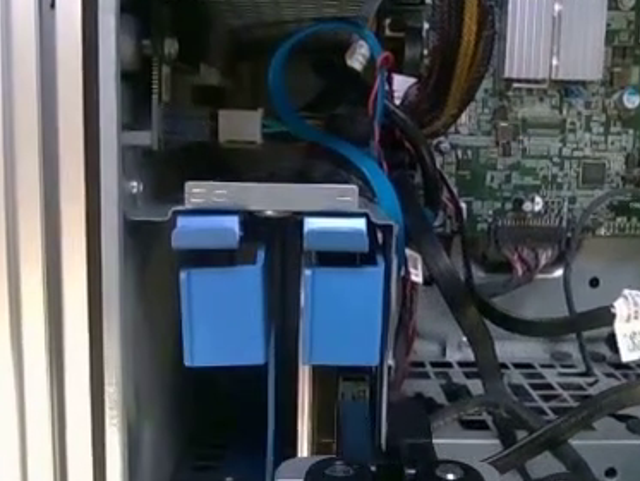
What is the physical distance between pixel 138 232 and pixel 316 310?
50 millimetres

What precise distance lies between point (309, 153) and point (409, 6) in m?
0.099

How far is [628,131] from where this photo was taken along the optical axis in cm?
30.4

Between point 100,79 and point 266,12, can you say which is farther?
point 266,12

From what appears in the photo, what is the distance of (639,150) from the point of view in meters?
0.306

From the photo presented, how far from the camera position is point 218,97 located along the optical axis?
0.718 feet

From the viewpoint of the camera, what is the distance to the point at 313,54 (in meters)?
0.243

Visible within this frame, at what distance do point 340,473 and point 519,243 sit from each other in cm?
21.4

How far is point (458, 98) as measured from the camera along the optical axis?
23.3 centimetres

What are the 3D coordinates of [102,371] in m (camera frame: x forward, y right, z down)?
(0.169, -0.054, 0.032)

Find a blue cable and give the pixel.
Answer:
[282,90]

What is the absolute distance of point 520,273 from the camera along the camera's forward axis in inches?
12.03

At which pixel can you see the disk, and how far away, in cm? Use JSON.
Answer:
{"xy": [342, 310], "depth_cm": 17.7}

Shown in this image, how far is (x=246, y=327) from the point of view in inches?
6.99

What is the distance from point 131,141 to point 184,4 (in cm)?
4.4

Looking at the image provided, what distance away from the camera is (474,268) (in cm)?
31.5

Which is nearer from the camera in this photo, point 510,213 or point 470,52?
point 470,52

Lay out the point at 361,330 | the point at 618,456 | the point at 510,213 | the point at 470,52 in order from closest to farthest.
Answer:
the point at 361,330 < the point at 470,52 < the point at 618,456 < the point at 510,213

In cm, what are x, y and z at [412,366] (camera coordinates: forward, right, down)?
(31.7, 4.3, 5.8)
